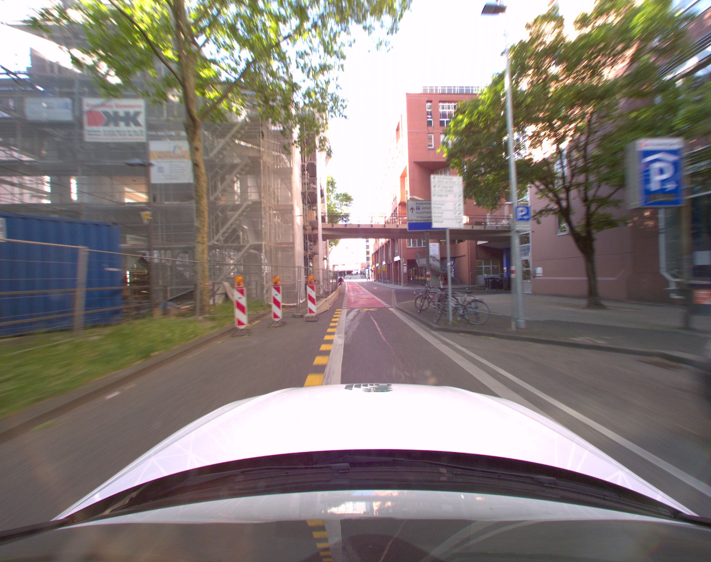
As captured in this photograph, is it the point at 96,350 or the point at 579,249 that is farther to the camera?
the point at 579,249

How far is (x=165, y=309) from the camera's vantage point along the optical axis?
980 cm

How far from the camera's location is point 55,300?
6768 mm

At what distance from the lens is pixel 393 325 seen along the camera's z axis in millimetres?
9072

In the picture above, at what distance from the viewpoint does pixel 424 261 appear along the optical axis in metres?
36.7

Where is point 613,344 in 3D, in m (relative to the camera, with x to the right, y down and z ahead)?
(5.22, 1.27, 5.64)

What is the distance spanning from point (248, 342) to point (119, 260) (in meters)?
4.07

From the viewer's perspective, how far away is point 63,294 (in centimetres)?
687

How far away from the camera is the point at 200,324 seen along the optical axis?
7.73 meters

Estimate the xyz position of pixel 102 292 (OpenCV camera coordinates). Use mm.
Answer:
(-6314, 271, 7401)

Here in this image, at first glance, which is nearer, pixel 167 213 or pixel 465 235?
pixel 167 213

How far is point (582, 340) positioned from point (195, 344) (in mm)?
8520

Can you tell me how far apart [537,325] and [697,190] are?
9.06m

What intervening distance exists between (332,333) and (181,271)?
31.2 ft

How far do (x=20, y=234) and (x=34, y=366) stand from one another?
369 centimetres

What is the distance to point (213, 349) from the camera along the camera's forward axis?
6.45m

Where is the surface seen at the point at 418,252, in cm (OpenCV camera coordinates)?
(878, -398, 3939)

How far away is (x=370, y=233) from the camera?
79.3ft

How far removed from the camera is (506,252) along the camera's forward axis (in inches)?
1248

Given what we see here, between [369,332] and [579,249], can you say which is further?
[579,249]

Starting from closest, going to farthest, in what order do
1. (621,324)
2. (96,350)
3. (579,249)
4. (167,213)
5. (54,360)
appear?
(54,360)
(96,350)
(621,324)
(579,249)
(167,213)

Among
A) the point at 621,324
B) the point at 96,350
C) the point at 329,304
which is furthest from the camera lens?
the point at 329,304

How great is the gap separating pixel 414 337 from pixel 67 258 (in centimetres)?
845
